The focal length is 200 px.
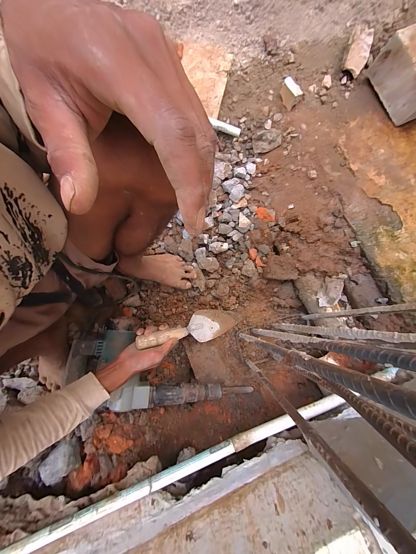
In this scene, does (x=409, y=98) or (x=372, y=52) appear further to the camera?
(x=372, y=52)

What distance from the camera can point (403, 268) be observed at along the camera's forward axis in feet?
1.800

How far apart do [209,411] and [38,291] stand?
59.4 cm

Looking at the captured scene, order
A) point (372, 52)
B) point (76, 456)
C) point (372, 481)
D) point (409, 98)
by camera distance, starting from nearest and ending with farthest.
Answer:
point (372, 481) < point (76, 456) < point (409, 98) < point (372, 52)

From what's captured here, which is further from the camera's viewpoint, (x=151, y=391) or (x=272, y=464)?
(x=151, y=391)

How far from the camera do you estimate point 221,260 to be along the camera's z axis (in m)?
0.631

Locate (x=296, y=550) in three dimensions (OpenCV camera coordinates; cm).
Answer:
(11.2, 34.5, 25.3)

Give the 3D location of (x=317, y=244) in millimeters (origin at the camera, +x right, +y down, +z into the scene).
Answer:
(330, -99, 607)

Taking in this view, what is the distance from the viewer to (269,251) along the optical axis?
0.641m

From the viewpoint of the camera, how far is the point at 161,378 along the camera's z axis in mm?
642

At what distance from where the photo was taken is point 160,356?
45.4 centimetres

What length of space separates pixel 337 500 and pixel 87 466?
1.742ft

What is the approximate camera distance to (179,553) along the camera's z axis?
0.306 meters

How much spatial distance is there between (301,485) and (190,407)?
0.409 meters

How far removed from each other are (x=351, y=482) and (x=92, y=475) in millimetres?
631

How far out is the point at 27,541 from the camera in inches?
14.49

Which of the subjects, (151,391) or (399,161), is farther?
(399,161)

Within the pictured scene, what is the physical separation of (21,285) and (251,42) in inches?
35.04

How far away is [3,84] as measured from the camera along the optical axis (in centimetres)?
16.5

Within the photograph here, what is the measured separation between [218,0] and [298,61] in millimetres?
287

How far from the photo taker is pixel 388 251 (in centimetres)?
55.9

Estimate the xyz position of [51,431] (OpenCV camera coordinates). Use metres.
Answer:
(-0.270, 0.267, 0.348)

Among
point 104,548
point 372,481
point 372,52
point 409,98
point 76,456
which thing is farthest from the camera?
point 372,52
